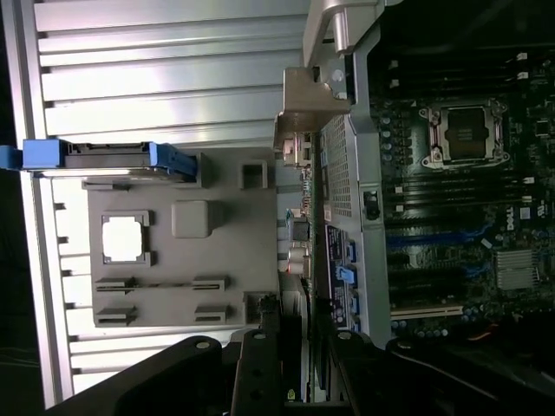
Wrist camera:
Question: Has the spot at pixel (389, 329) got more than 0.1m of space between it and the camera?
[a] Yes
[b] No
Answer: a

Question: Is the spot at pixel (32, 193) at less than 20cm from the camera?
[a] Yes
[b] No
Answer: b

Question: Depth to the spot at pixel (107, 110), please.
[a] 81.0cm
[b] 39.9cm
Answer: b

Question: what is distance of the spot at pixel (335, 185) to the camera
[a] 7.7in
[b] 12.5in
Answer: b

